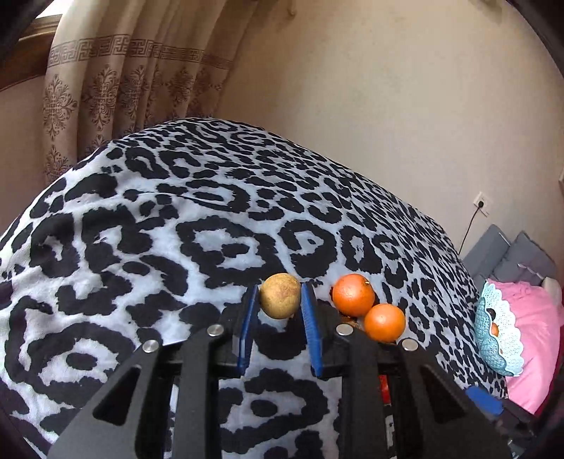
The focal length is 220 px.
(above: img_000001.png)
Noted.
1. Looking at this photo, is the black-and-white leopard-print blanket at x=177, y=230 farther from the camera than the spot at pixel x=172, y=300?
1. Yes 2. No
1
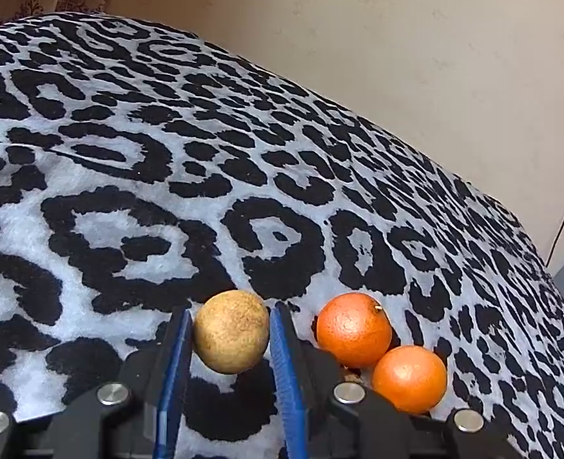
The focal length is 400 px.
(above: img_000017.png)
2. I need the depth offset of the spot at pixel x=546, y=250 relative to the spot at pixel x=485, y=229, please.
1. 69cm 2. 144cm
1
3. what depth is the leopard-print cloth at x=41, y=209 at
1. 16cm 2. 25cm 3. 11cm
1
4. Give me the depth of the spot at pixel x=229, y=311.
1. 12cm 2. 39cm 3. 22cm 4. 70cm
1
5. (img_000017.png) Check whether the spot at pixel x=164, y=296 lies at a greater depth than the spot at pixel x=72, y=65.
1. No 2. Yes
1
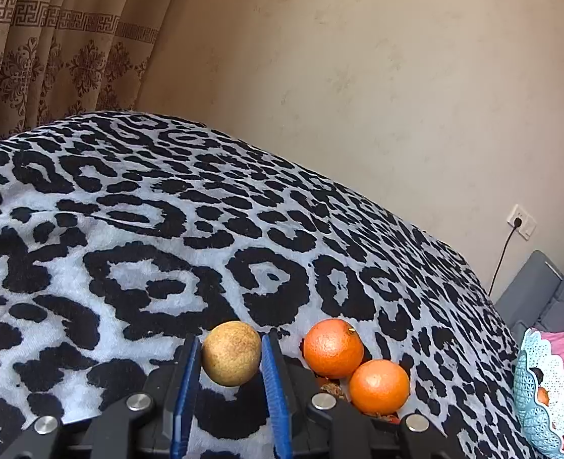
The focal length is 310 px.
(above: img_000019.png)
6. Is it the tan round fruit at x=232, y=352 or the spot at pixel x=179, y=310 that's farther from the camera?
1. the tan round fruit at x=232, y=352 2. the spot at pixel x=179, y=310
2
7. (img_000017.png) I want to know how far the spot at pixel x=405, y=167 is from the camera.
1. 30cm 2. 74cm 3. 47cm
3
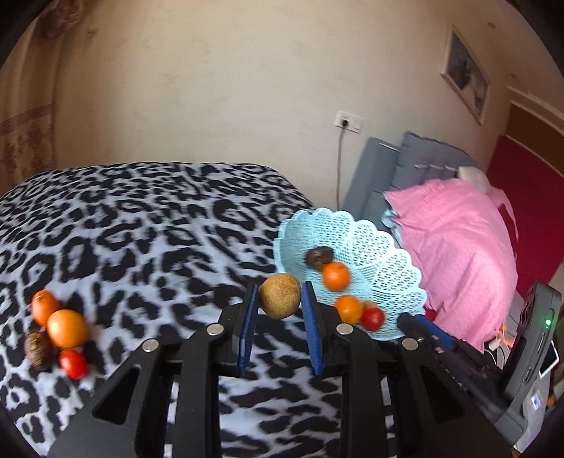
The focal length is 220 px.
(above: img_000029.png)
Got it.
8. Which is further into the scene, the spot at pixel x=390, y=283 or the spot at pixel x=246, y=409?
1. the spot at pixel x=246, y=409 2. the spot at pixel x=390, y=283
2
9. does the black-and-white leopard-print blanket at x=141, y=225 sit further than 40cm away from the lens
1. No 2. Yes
1
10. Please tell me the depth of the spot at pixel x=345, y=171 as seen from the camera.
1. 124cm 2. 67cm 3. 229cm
1
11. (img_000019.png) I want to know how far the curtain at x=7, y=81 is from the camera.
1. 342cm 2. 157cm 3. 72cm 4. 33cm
4
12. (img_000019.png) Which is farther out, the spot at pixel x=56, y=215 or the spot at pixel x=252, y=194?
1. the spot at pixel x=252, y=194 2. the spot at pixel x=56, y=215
1
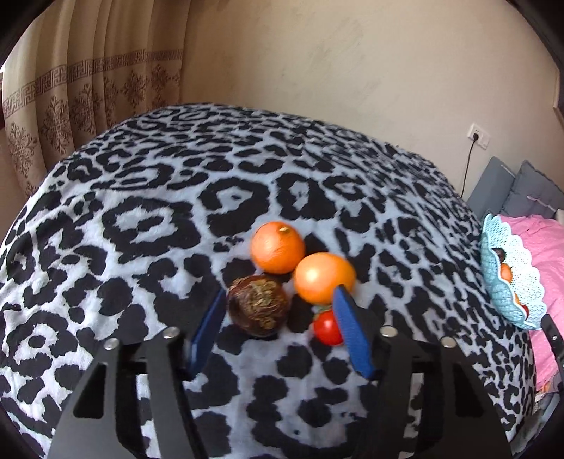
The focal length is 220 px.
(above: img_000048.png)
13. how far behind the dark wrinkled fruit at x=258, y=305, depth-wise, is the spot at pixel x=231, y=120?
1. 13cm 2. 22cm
2
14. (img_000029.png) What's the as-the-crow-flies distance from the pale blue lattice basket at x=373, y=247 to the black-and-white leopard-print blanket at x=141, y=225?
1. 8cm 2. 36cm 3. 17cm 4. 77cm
2
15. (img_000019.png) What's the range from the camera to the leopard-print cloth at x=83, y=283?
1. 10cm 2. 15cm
2
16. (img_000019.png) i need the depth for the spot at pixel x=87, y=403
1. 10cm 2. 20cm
1
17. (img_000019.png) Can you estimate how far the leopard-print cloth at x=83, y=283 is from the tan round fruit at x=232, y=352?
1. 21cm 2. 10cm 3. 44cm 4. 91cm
2
